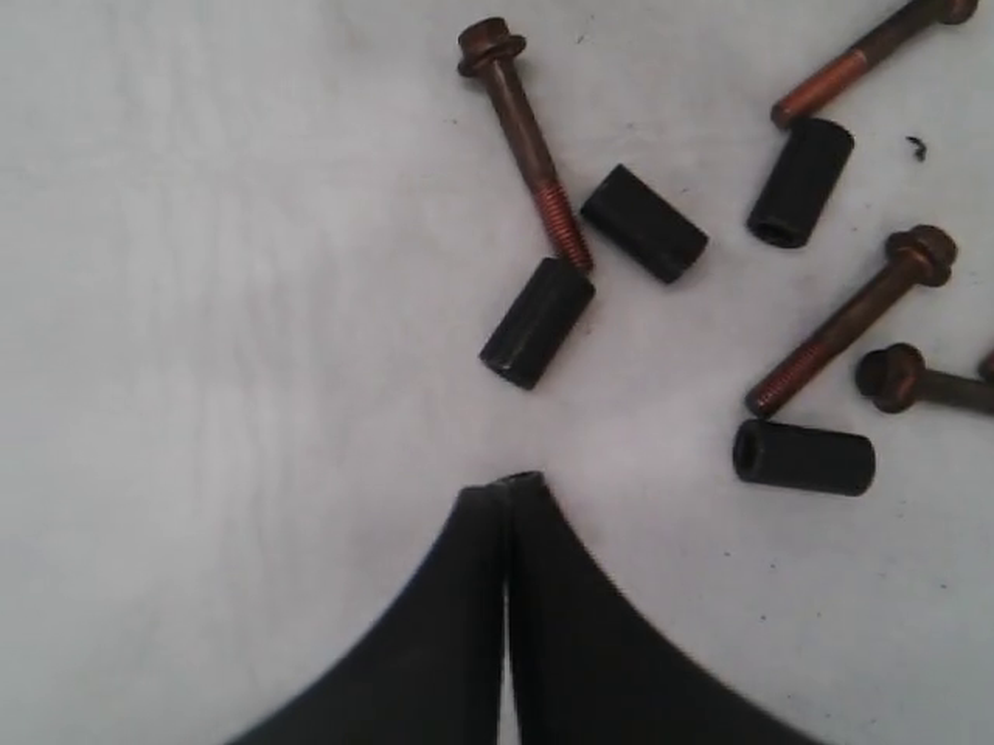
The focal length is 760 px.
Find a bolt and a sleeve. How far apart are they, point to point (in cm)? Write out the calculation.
Bolt: at (847, 318), depth ≈ 21.6 cm
Sleeve: at (536, 322), depth ≈ 20.2 cm
Difference across the image ≈ 8.7 cm
Depth difference = 21.6 - 20.2 = 1.4 cm
Total distance = √(difference across the image² + depth difference²) = √(8.7² + 1.4²) = 8.8 cm
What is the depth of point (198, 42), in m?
0.210
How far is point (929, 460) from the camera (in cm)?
22.4
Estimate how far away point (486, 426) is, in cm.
20.9
